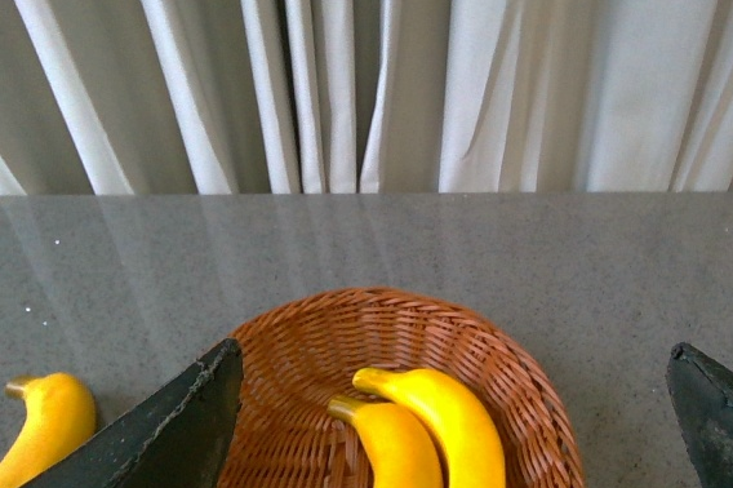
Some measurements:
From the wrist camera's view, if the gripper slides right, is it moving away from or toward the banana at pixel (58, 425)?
Away from.

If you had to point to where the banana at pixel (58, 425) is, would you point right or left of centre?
Left.

